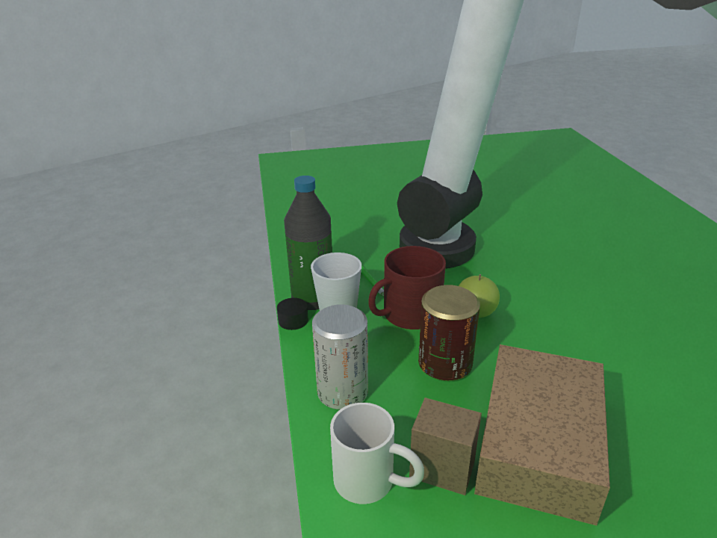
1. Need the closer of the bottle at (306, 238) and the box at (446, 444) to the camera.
the box
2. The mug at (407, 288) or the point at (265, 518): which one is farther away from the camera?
the point at (265, 518)
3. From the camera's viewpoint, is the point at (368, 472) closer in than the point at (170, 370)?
yes
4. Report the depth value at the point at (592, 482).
55 centimetres
